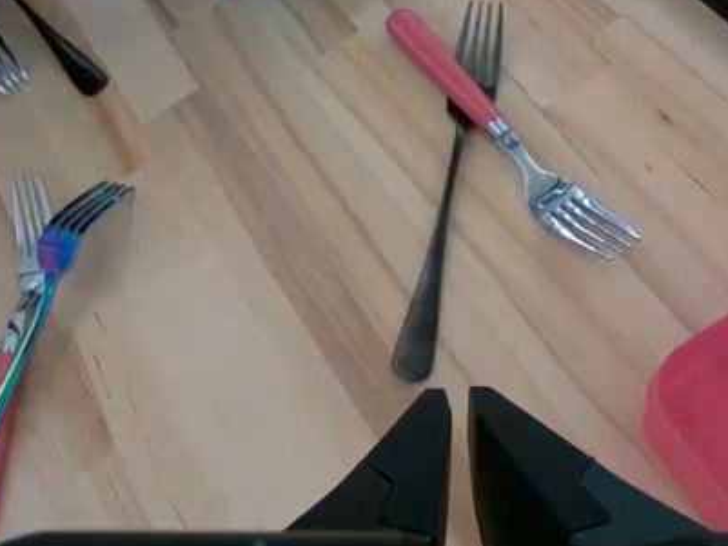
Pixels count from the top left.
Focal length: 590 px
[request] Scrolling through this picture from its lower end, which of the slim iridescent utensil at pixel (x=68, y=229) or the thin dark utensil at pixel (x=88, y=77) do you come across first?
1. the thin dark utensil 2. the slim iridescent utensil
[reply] 2.
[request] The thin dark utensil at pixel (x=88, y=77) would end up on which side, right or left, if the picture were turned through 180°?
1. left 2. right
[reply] 2.
